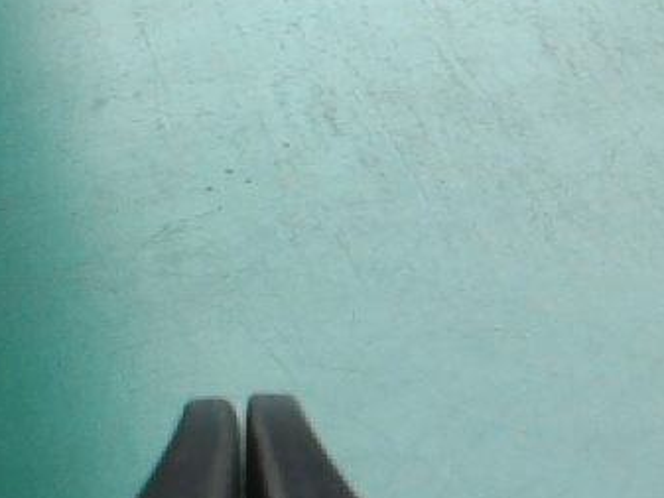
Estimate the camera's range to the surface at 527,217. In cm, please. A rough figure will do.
41 cm
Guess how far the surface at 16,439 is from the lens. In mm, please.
319 mm
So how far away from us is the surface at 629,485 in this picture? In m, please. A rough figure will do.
0.33 m
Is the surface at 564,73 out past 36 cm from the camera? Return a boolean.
true
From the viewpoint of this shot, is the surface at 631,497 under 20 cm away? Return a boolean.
false
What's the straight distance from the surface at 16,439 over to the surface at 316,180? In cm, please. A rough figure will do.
17 cm
